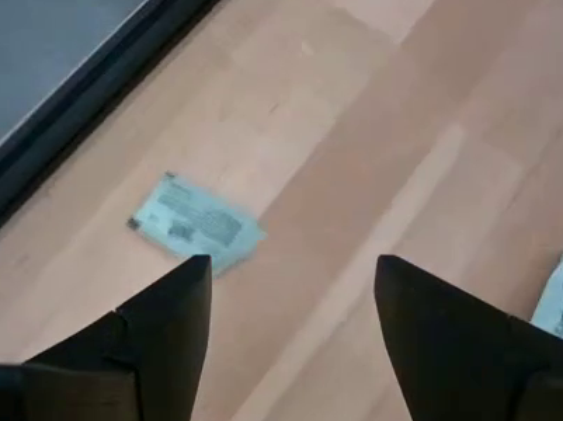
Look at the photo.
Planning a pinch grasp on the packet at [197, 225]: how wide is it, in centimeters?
approximately 3.5 cm
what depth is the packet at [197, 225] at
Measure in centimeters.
approximately 22.0 cm
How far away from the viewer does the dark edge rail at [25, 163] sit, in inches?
approximately 8.5 in
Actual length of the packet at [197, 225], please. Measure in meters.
approximately 0.059 m
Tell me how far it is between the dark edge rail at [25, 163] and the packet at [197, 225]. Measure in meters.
approximately 0.087 m
